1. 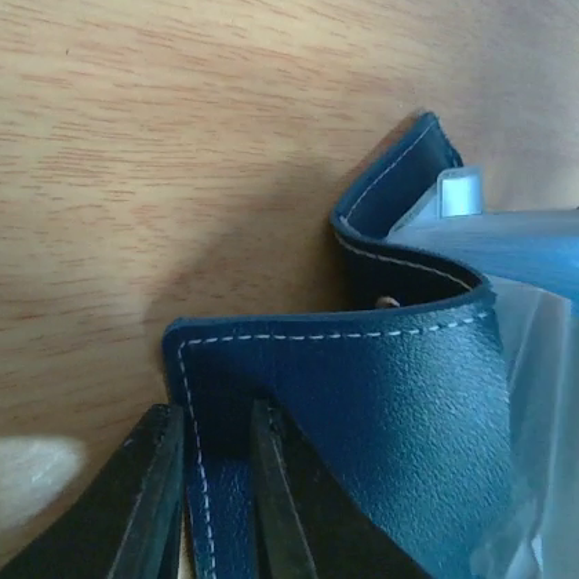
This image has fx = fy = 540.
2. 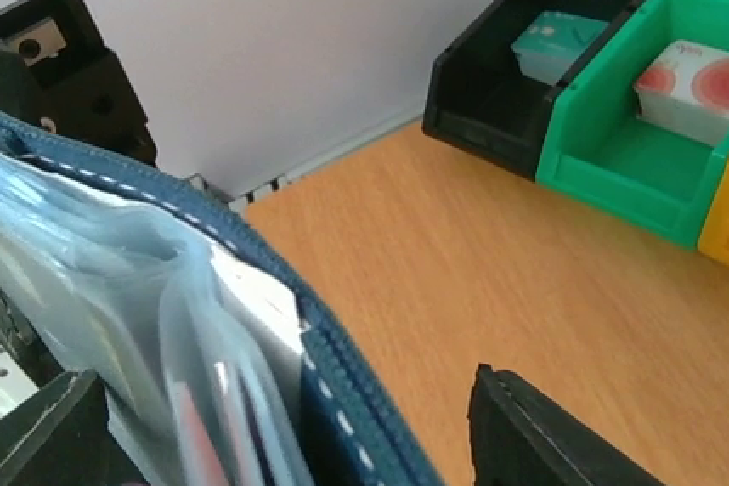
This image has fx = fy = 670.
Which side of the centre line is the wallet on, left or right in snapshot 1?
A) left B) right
B

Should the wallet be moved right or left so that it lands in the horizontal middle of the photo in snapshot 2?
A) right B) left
A

